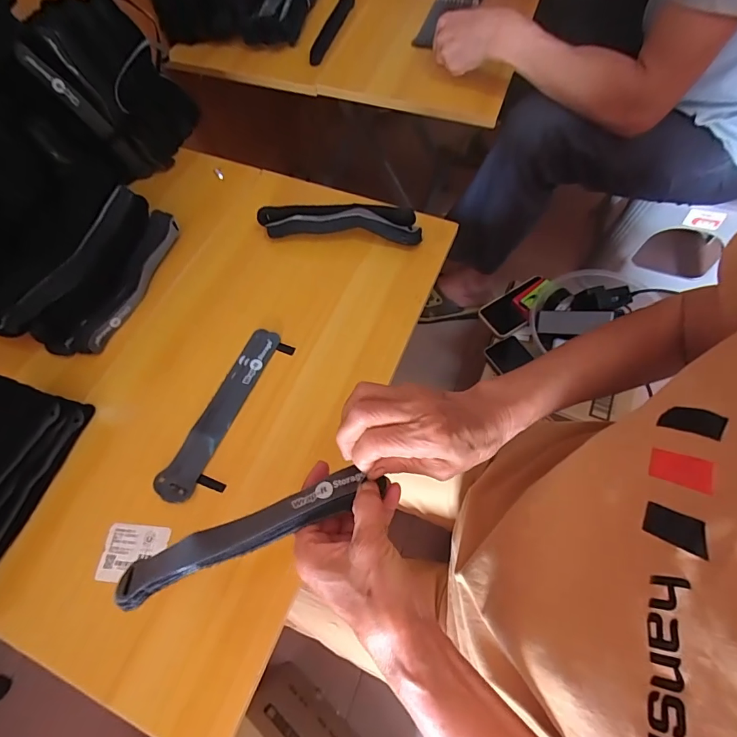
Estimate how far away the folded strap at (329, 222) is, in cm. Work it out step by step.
Edge pixels: (256, 218), (419, 226)
True size ≈ 20.7 cm
Apparent size = √((419 - 256)² + (226 - 218)²) = 163 px
Focal length ≈ 420 px
Depth = focal length × true size / apparent size = 420 × 20.7 / 163 = 53.3 cm
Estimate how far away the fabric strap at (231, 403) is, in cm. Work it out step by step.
Edge pixels: (280, 337), (168, 502)
True size ≈ 21.0 cm
Apparent size = √((280 - 168)² + (502 - 337)²) = 199 px
Depth = focal length × true size / apparent size = 420 × 21.0 / 199 = 44.3 cm
